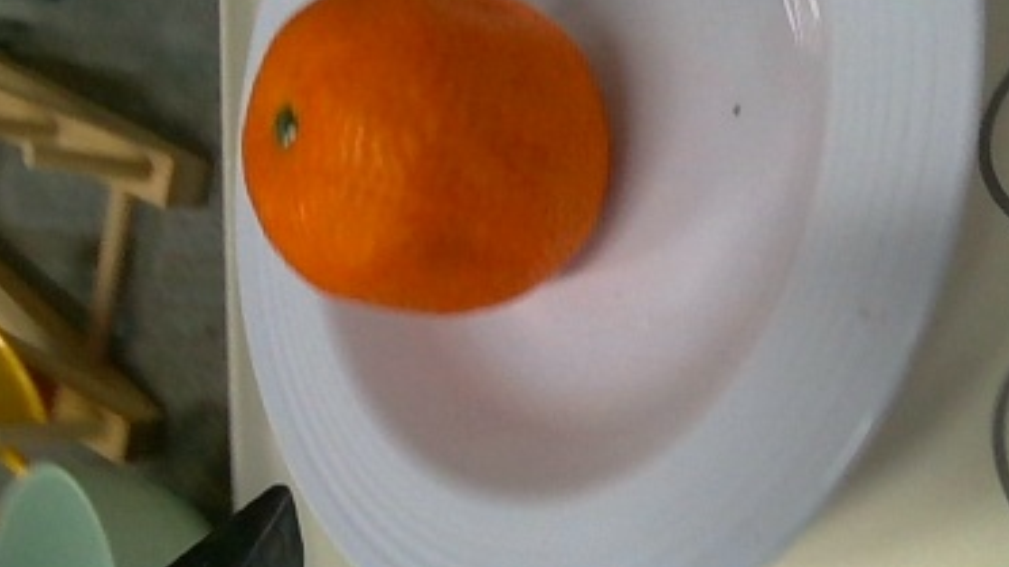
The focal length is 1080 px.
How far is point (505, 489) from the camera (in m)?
0.234
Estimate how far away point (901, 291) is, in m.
0.165
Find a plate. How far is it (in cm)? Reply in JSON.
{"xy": [850, 17], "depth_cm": 17.7}
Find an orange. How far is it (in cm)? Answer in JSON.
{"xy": [429, 142], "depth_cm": 19.3}
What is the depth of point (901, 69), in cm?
16.9
